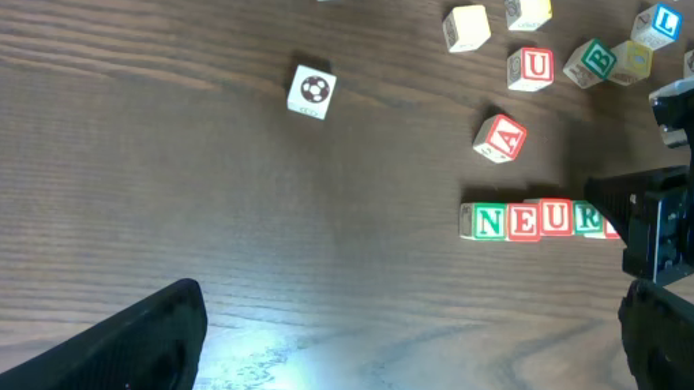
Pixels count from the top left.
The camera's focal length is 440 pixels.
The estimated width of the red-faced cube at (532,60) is 0.039 m.
